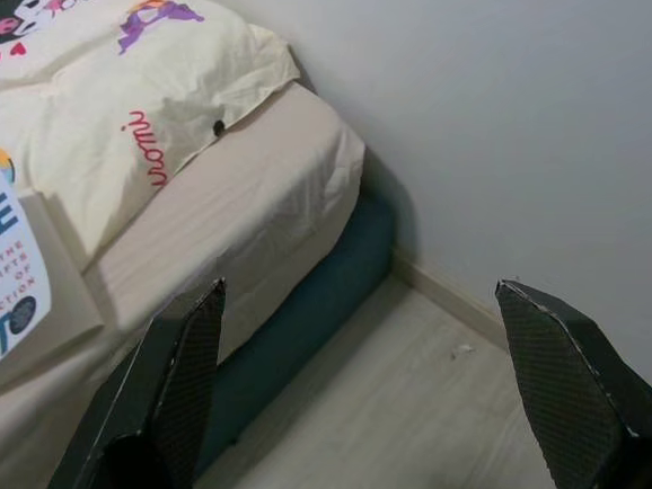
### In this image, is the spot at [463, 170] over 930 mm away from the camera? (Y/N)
N

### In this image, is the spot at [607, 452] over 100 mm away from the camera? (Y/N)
N

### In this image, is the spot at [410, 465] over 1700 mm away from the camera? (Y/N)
N

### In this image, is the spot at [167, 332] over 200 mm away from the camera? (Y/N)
N

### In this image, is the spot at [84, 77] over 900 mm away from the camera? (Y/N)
N

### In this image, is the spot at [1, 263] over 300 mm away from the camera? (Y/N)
Y

